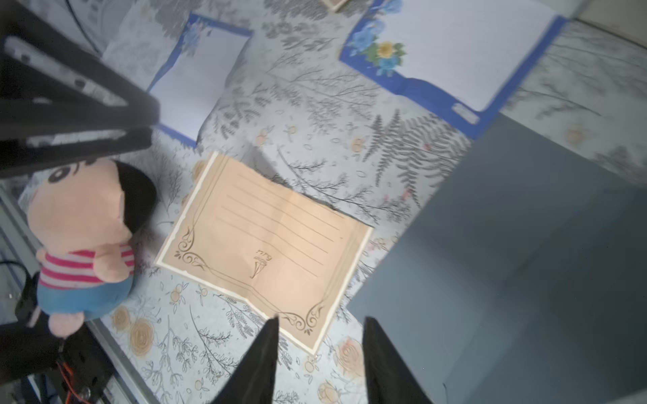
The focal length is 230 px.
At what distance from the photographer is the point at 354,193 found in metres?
0.23

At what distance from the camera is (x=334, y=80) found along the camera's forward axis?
10.17 inches

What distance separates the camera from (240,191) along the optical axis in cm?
24.2

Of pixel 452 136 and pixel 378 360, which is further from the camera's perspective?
pixel 452 136

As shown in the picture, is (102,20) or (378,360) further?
(102,20)

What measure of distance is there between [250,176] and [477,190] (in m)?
0.22

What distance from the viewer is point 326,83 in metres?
0.26

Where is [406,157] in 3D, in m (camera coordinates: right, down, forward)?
(0.085, -0.041, 0.223)

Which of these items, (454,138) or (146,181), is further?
(146,181)

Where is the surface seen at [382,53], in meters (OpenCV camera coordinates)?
(0.067, -0.150, 0.244)

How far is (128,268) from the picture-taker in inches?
10.13

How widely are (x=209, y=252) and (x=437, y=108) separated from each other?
26.8 cm

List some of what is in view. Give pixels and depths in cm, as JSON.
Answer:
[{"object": "envelope", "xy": [525, 263], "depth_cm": 18.4}, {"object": "paper", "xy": [270, 245], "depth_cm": 25.1}]

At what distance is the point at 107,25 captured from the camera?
423mm

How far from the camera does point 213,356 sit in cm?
24.7

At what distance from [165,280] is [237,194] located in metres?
0.15

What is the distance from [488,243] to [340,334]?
0.496 ft

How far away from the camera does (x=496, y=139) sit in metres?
0.20
